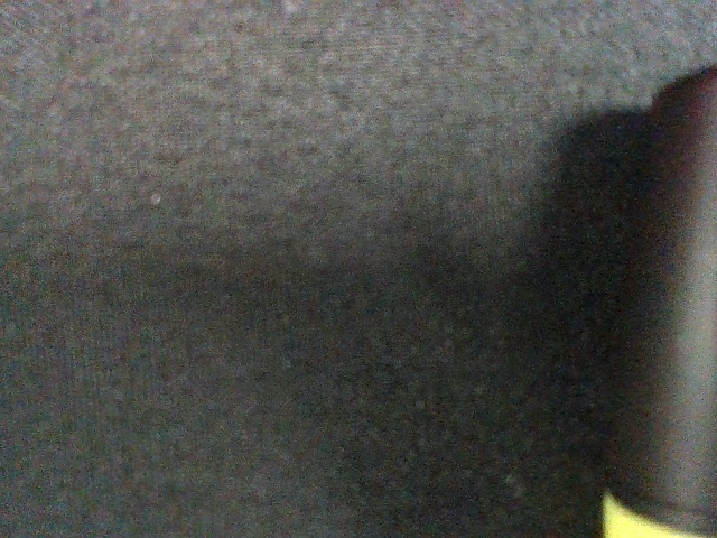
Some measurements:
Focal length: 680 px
**What's the straight distance from point (327,479) over to point (163,89)? (Unit: centimeters)**
3.7

**how far away is point (597,91) from the camera in this shot
(Unit: centimeters)**
5.9

**Tell me if point (212,226) is nearer to the camera than 2.7 cm.**
no

**Does point (163,89) fall at a range of less than 4 cm from the camera?**
no

**In this picture, how far from the camera is point (327,479)? (Unit: centimeters)**
6.0

**Estimate the real-world distance between point (129,413) and point (212,226). (Unit: centimeters)**
1.8

**how far point (597,91) from point (86,300)
(Unit: centimeters)**
4.8

